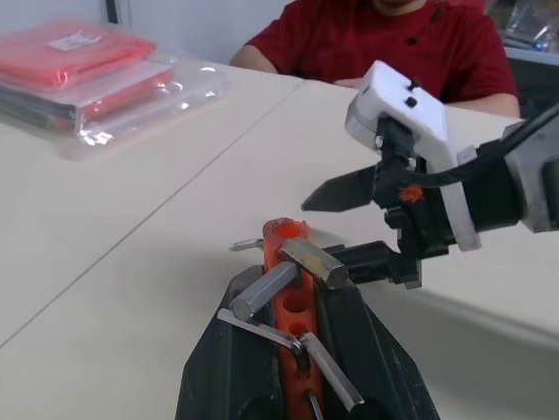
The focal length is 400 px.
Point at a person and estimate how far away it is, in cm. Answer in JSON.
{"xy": [378, 46], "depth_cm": 85.8}
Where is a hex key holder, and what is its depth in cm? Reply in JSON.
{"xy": [290, 304], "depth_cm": 8.0}
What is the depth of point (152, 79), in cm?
46.6
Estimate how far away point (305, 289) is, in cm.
8.0
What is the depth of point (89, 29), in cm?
49.5
